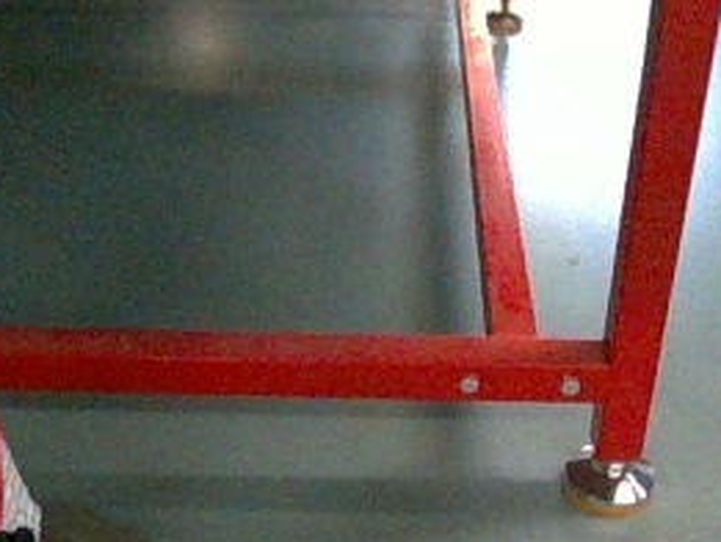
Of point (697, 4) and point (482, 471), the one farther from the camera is point (482, 471).
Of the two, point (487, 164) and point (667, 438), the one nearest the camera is point (667, 438).
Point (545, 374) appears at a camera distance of 35.1 in.
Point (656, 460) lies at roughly 39.6 in from the camera.
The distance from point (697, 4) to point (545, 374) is 12.3 in.
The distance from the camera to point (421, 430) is 41.3 in.
